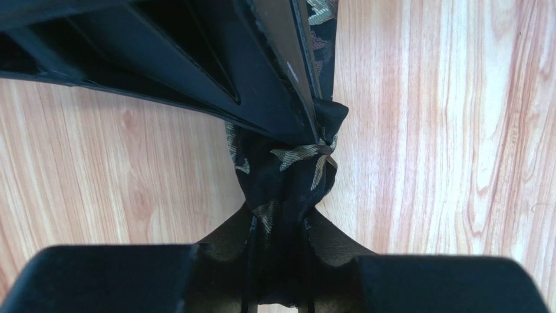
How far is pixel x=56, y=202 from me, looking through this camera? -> Close to 16.6 centimetres.
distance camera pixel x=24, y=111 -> About 15.3 centimetres.
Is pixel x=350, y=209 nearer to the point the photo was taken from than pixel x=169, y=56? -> no
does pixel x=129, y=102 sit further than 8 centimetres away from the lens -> yes
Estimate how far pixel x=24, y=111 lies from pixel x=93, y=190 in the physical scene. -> They're about 5.5 centimetres apart.
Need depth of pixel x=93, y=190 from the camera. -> Maybe 16.3 centimetres.
